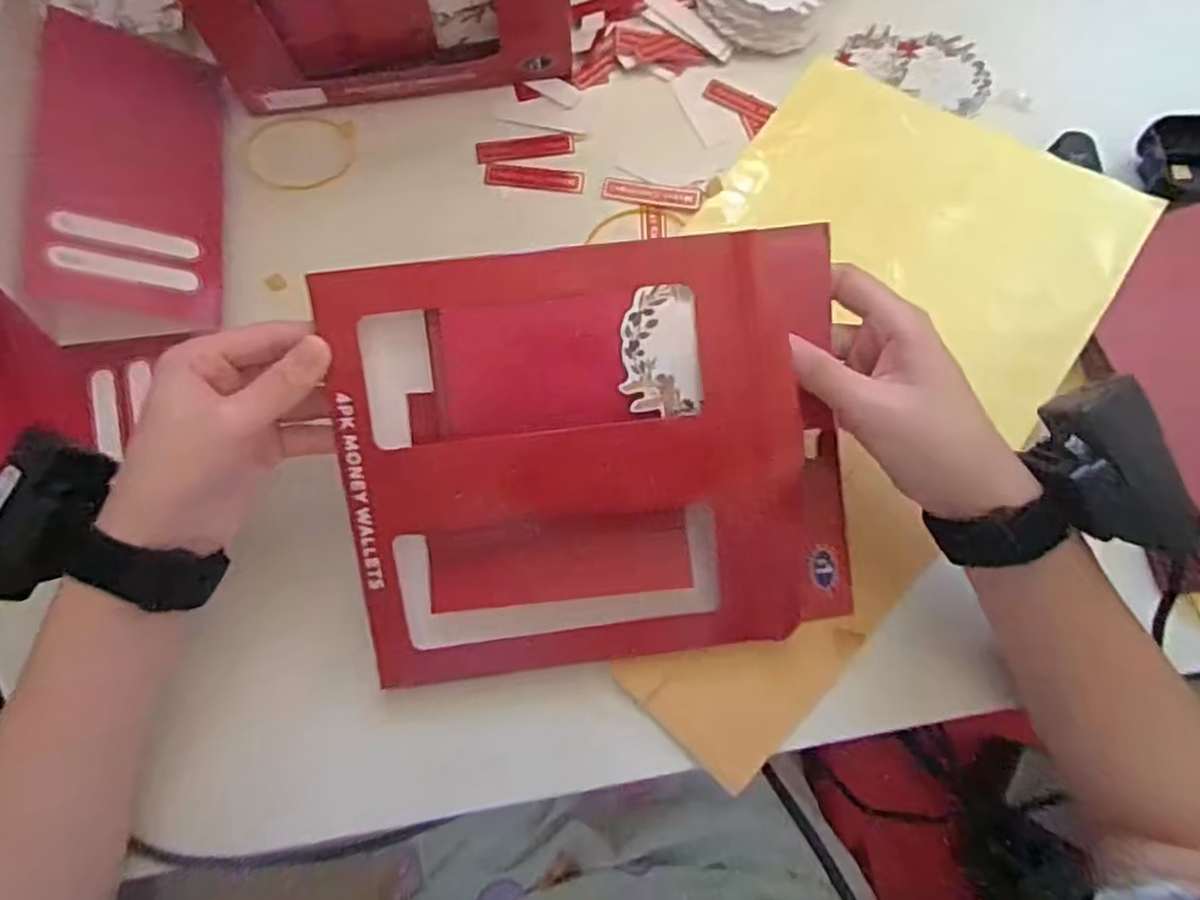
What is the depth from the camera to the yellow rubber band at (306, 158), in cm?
43.0
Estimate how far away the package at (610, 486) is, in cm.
33.6
